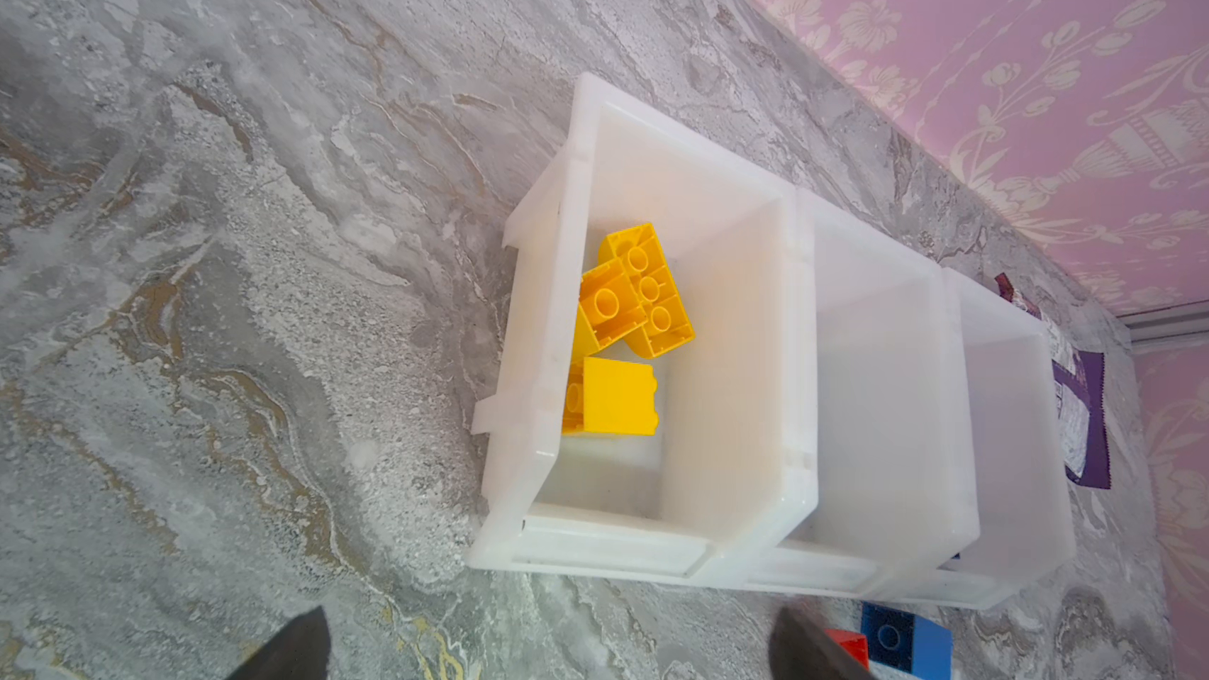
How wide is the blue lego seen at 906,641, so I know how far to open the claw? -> 3.2 centimeters
